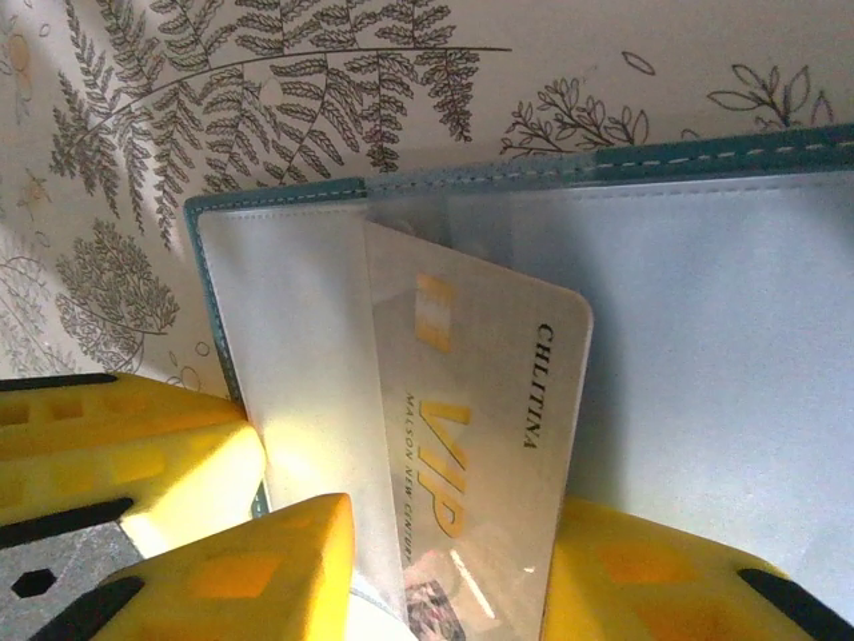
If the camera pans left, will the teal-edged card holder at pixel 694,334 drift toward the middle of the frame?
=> no
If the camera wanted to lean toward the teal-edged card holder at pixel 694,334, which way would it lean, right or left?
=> right
